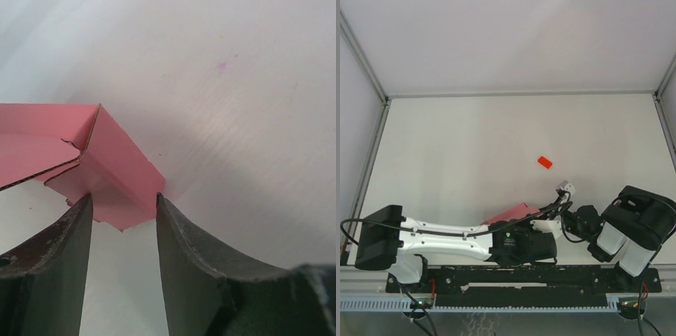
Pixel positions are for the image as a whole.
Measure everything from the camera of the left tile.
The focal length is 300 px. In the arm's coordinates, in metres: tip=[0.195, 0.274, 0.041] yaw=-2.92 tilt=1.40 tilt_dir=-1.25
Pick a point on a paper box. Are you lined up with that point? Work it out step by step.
Paper box: pixel (108, 164)
Going straight down, the gripper lands at: (123, 202)
Error right in the image: about 0.004 m
Error up in the image: about 0.009 m
Image right, in the arm's axes = (cos(yaw), sin(yaw)) = (cos(-2.92), sin(-2.92)) = (-0.976, -0.220)
Image up, in the arm's axes = (-sin(yaw), cos(yaw)) = (0.220, -0.976)
Move = error right * image right + error up * image up = 0.004 * (-0.976, -0.220) + 0.009 * (0.220, -0.976) = (-0.002, -0.010) m
Goal = tip + move = (0.195, 0.274) + (-0.002, -0.010) = (0.193, 0.264) m
Length of the move = sqrt((-0.002)^2 + (-0.010)^2) = 0.010 m
Lined up (within 0.02 m)? 0.010 < 0.02, so yes
